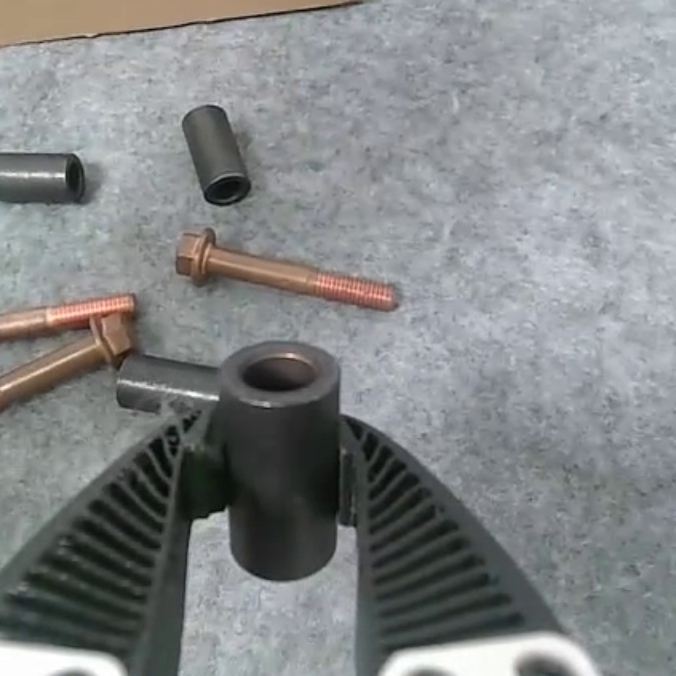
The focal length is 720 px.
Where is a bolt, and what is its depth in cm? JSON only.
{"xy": [200, 256], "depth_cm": 24.1}
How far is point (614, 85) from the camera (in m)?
0.28
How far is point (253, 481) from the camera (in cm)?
11.8
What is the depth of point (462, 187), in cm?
26.6
